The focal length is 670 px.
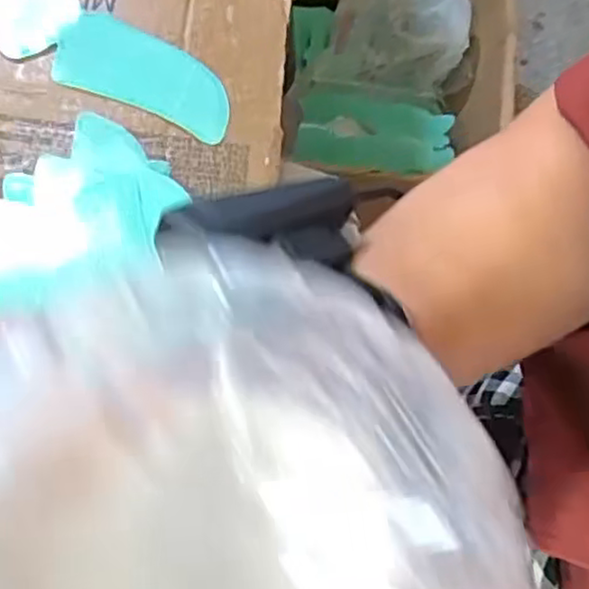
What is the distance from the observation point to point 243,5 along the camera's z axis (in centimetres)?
44.6

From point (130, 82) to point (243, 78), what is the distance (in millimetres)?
69

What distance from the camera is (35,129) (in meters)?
0.37

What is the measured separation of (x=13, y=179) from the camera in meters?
0.35

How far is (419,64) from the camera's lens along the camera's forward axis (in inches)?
45.86

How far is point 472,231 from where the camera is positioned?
0.820ft

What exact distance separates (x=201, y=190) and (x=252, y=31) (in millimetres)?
129

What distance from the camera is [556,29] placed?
1.54 metres

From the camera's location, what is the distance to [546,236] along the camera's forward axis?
25.4 centimetres

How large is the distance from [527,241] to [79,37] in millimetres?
299

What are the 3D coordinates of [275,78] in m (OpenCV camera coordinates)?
(-0.016, -0.132, 0.419)

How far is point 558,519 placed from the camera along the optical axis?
0.26 metres

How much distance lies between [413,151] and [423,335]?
0.86 m

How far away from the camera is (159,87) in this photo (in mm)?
392

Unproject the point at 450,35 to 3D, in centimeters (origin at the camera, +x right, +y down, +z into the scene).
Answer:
(23.9, -42.1, 116.5)

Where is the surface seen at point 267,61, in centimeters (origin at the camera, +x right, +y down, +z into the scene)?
(-2.2, -14.4, 42.5)
